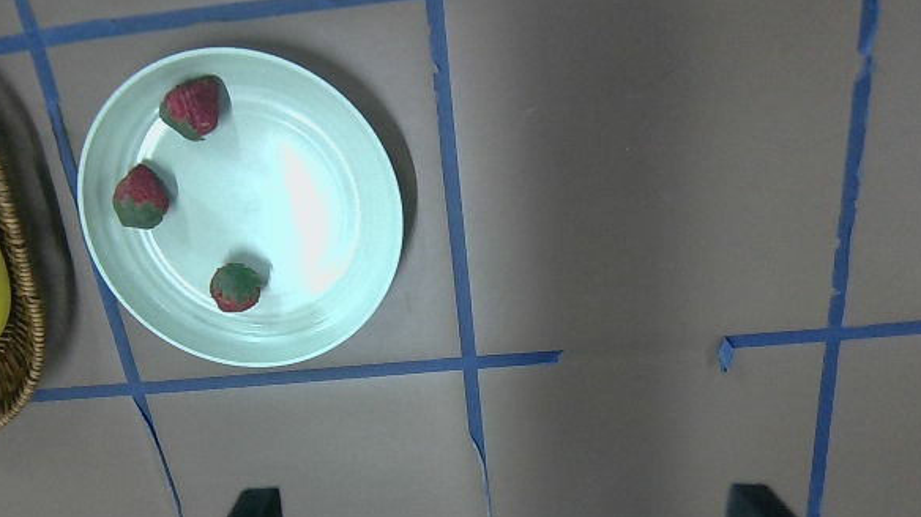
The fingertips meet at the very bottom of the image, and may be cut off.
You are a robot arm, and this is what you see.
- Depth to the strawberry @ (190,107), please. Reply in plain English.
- Measured from the camera, the strawberry @ (190,107) is 41.2 cm away.
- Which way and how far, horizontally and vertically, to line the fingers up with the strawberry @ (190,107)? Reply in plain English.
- In the plane normal to the approach direction, the tool must move to align with the strawberry @ (190,107) by 16.2 cm to the left and 10.4 cm up.
